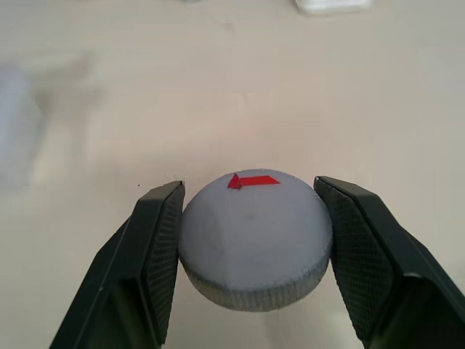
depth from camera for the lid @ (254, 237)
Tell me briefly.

The distance from the camera to the lid @ (254, 237) is 77 mm.

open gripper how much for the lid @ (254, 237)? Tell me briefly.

For the lid @ (254, 237), the width is 44 mm.

